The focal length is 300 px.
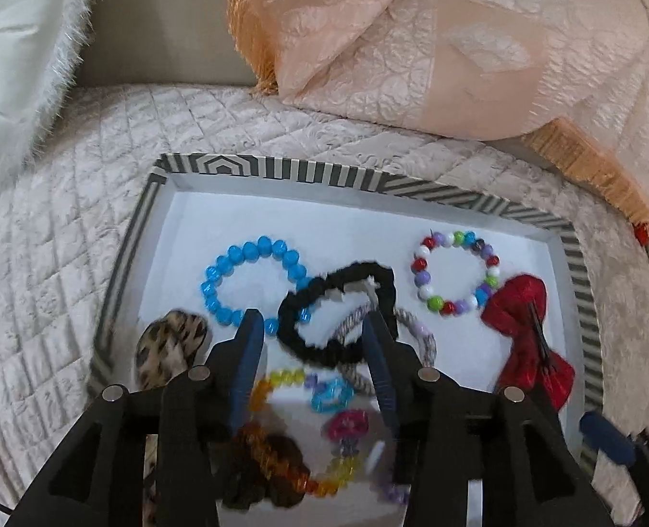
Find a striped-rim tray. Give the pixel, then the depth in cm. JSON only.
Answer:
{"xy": [315, 173], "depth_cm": 17.6}

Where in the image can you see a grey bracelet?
(420, 334)

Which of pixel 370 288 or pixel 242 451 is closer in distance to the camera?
pixel 242 451

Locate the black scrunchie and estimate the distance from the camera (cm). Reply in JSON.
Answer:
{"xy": [363, 276], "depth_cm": 16.5}

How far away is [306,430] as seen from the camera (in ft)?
0.463

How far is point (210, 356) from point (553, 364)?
0.212m

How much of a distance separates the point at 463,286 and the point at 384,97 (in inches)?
6.73

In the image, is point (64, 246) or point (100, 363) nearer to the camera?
point (100, 363)

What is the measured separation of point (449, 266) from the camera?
0.193 m

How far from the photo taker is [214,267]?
0.534ft

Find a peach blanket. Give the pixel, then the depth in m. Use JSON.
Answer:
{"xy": [459, 30], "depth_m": 0.168}

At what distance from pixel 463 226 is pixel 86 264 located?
0.926ft

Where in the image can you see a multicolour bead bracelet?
(454,271)

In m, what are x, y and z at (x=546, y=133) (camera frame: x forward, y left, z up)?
(0.213, -0.225, 0.125)

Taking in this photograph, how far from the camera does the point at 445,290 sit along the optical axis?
0.185 meters

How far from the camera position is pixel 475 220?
0.665ft

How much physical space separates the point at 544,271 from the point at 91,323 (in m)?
0.350

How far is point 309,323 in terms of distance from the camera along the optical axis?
16.6 centimetres

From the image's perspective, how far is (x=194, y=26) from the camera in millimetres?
214

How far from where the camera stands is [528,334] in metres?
0.159

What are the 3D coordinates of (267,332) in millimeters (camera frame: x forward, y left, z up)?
(157, 31, -38)

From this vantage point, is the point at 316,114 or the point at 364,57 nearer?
the point at 364,57

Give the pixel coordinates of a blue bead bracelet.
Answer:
[247, 249]
